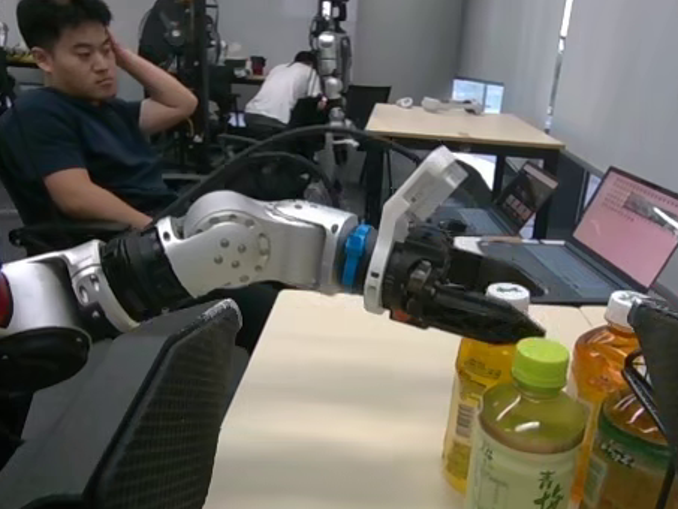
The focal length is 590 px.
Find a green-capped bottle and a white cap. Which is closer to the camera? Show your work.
Green-capped bottle: at (530, 425), depth ≈ 31.9 cm
White cap: at (514, 294), depth ≈ 37.8 cm
Compare the depths: 31.9 < 37.8
Closer to the camera: green-capped bottle
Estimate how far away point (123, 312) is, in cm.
37.1
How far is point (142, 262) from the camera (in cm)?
36.5
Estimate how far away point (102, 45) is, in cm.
121.5
